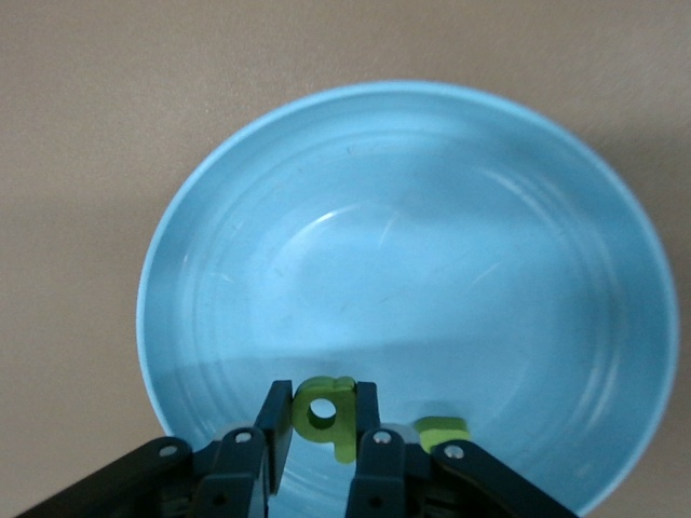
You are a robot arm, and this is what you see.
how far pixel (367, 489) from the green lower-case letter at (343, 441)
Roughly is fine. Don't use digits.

sixty-five millimetres

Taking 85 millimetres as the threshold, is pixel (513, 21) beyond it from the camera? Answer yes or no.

yes

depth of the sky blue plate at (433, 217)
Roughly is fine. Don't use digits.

one hundred sixty-three millimetres

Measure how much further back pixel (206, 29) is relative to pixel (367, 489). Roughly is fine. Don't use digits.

seventy millimetres

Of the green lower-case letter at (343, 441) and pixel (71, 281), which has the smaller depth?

the green lower-case letter at (343, 441)

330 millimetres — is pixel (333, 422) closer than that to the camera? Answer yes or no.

yes

